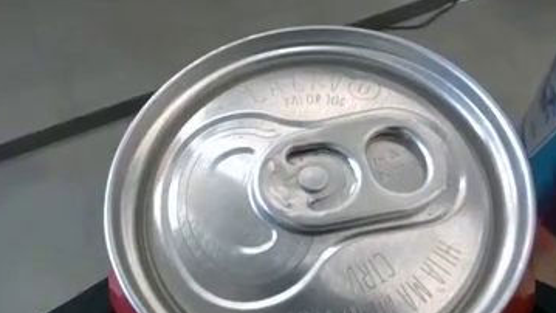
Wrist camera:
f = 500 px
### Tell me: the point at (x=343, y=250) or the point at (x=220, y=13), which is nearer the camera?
The point at (x=343, y=250).

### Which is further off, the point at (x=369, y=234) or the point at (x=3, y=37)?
The point at (x=3, y=37).

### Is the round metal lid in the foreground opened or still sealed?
It is still sealed.

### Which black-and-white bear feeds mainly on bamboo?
The giant panda

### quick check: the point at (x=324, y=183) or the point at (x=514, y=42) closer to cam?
The point at (x=324, y=183).

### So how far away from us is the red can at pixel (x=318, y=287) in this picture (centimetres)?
Around 6.3 centimeters.

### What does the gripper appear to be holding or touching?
It appears to be holding a drink can.

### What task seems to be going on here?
Handling a drink can

